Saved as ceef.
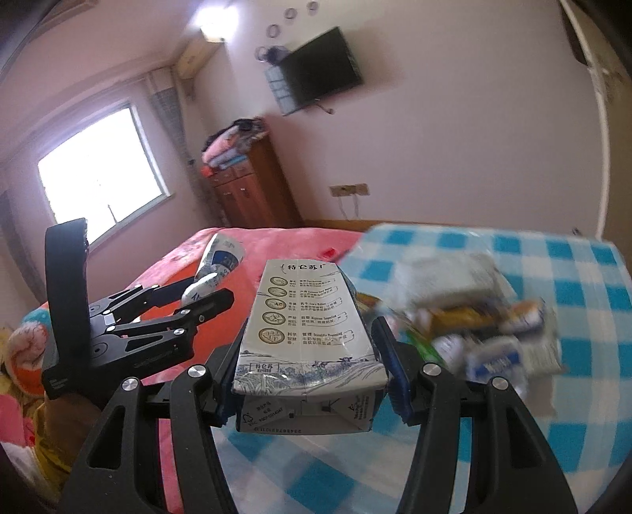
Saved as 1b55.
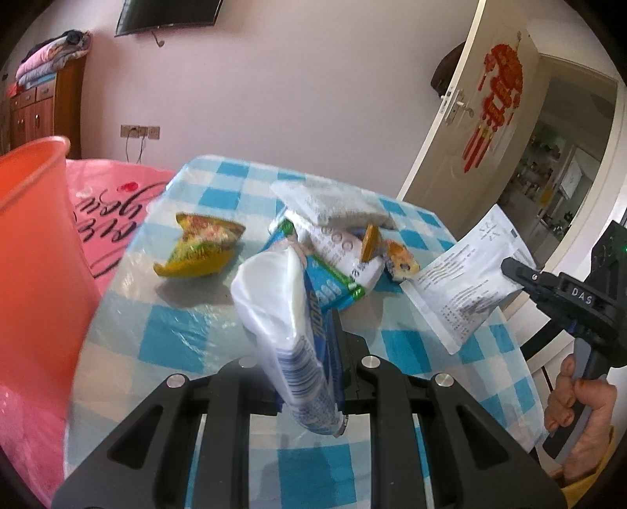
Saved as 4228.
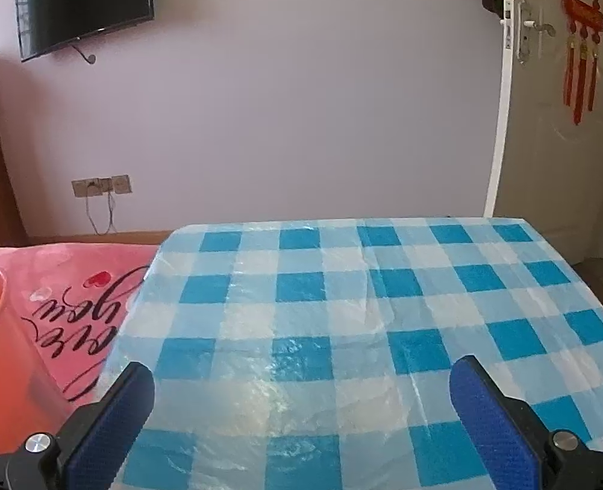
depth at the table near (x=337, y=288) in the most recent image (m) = 0.43
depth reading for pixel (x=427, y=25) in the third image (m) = 1.21
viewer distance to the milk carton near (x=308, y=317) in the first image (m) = 0.12
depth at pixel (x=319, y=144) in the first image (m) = 1.70
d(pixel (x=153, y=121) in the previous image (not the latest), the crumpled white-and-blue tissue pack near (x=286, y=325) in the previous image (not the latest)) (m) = 1.71
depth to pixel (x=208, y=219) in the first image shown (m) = 2.75
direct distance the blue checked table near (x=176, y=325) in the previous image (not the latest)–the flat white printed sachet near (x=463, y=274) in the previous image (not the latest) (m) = 0.28
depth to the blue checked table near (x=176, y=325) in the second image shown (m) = 0.17
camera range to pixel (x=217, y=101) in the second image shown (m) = 1.13
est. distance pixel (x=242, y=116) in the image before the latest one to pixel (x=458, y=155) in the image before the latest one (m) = 1.25
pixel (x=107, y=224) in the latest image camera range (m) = 1.72
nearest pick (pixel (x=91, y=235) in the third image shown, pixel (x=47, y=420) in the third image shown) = pixel (x=47, y=420) in the third image shown
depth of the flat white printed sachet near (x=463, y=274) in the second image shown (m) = 0.21
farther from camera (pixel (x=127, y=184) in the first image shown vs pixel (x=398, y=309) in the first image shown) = pixel (x=127, y=184) in the first image shown
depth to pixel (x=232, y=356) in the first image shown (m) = 0.09
